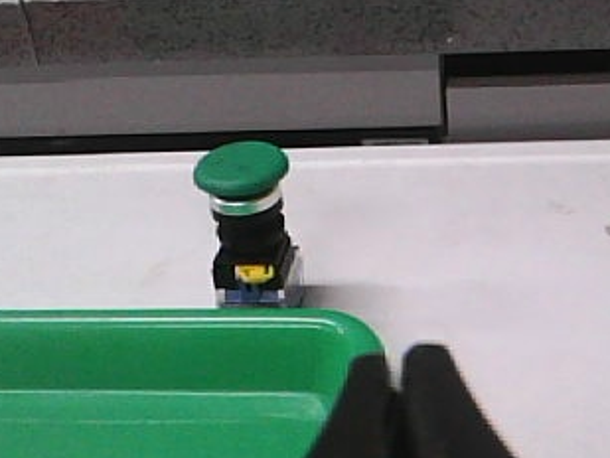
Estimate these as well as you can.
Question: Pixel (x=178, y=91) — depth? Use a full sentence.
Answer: Pixel (x=178, y=91) appears at a camera distance of 565mm.

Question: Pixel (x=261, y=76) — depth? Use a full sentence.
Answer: Pixel (x=261, y=76) appears at a camera distance of 552mm.

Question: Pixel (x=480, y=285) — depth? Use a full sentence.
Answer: Pixel (x=480, y=285) appears at a camera distance of 432mm.

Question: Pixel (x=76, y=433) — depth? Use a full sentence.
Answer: Pixel (x=76, y=433) appears at a camera distance of 386mm.

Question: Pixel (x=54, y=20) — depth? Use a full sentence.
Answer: Pixel (x=54, y=20) appears at a camera distance of 537mm.

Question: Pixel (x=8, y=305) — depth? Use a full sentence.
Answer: Pixel (x=8, y=305) appears at a camera distance of 467mm.

